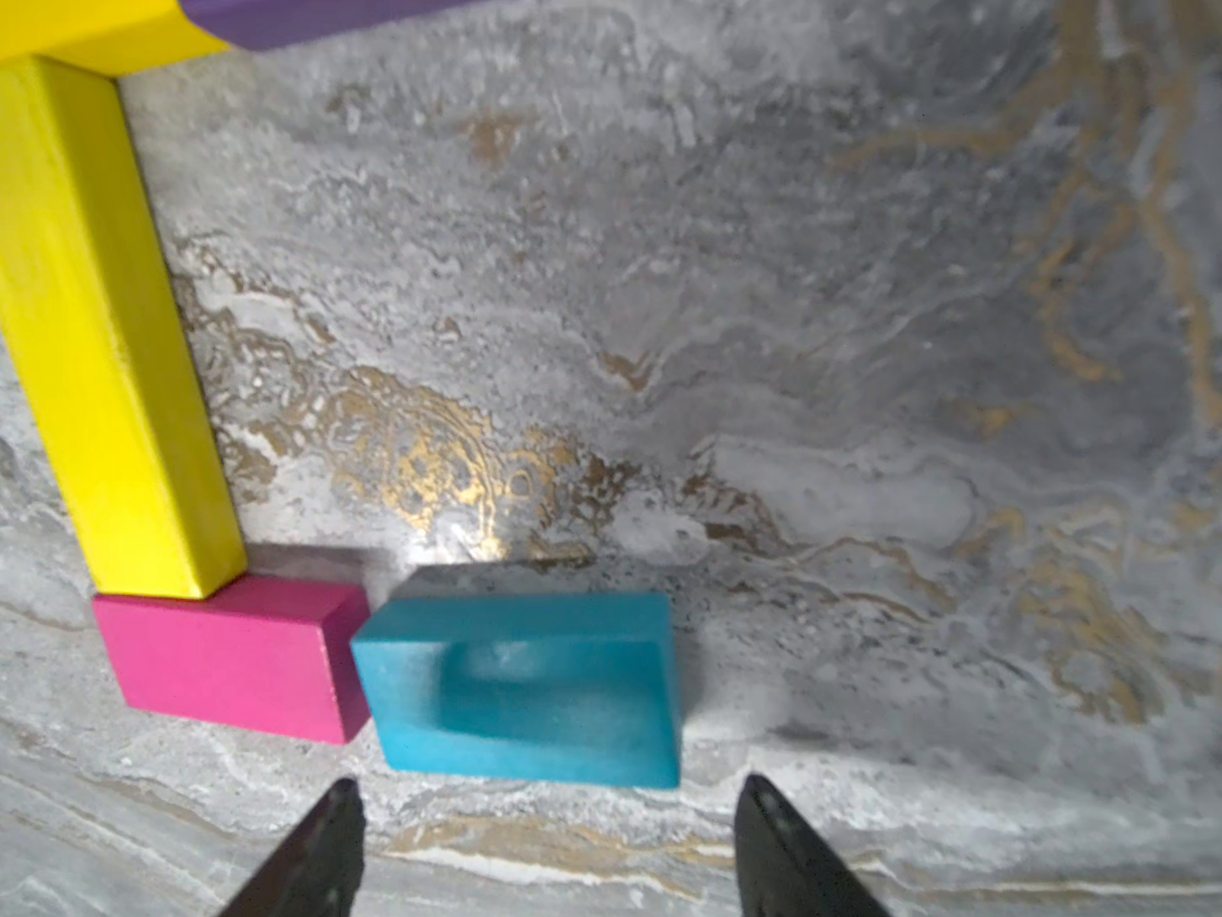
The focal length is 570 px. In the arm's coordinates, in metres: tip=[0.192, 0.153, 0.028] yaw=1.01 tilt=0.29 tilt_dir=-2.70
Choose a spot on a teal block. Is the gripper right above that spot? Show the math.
Teal block: pixel (523, 686)
Where the gripper would land: (569, 775)
Gap right in the picture ≈ -0.008 m
Gap up in the picture ≈ 0.017 m
Picture right, in the arm's axes = (cos(yaw), sin(yaw)) = (cos(1.01), sin(1.01)) = (0.532, 0.847)
Picture up, in the arm's axes = (-sin(yaw), cos(yaw)) = (-0.847, 0.532)
Move = gap right × picture right + gap up × picture up = -0.008 × (0.532, 0.847) + 0.017 × (-0.847, 0.532) = (-0.019, 0.002) m
New position = tip + move = (0.192, 0.153) + (-0.019, 0.002) = (0.173, 0.155) m
Distance to move = √((-0.019)² + 0.002²) = 0.019 m
Lined up (within 0.02 m)? 0.019 < 0.02, so yes
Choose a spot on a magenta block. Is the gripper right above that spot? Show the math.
Magenta block: pixel (227, 654)
Where the gripper would land: (569, 775)
Gap right in the picture ≈ -0.075 m
Gap up in the picture ≈ 0.010 m
Picture right, in the arm's axes = (cos(yaw), sin(yaw)) = (cos(1.01), sin(1.01)) = (0.532, 0.847)
Picture up, in the arm's axes = (-sin(yaw), cos(yaw)) = (-0.847, 0.532)
Move = gap right × picture right + gap up × picture up = -0.075 × (0.532, 0.847) + 0.010 × (-0.847, 0.532) = (-0.048, -0.058) m
New position = tip + move = (0.192, 0.153) + (-0.048, -0.058) = (0.144, 0.095) m
Distance to move = √((-0.048)² + (-0.058)²) = 0.075 m
Lined up (within 0.02 m)? 0.075 ≥ 0.02, so no
